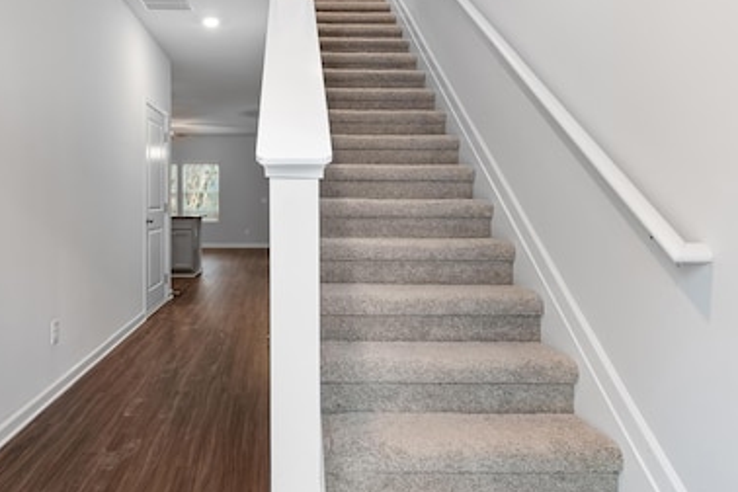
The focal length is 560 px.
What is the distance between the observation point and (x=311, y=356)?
135 cm

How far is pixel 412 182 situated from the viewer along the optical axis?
284 cm

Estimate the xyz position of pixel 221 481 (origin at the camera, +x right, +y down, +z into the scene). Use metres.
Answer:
(-0.57, 0.89, 2.16)

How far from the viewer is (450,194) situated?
2887 mm

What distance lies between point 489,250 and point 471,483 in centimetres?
101

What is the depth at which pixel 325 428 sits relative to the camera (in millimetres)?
1771

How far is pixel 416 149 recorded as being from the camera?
120 inches

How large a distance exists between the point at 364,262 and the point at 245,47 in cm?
402

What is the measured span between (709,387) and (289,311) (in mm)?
966

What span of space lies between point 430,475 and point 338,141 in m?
1.80

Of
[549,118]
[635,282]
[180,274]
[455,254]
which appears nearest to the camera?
[635,282]

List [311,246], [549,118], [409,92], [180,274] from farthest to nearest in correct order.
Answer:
[180,274]
[409,92]
[549,118]
[311,246]

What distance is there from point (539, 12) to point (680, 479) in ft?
5.14

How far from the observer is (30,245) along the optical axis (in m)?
2.55

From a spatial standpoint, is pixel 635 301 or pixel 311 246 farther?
pixel 635 301

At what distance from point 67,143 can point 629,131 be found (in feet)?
9.15

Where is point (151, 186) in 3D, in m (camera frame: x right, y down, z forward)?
(-2.10, -0.58, 5.15)

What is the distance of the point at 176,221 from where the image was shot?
25.5 ft

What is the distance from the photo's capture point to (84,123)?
326 centimetres

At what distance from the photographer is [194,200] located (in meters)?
12.2

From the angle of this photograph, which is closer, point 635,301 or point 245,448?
point 635,301

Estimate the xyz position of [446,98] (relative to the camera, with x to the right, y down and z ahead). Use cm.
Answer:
(42, -85, 325)
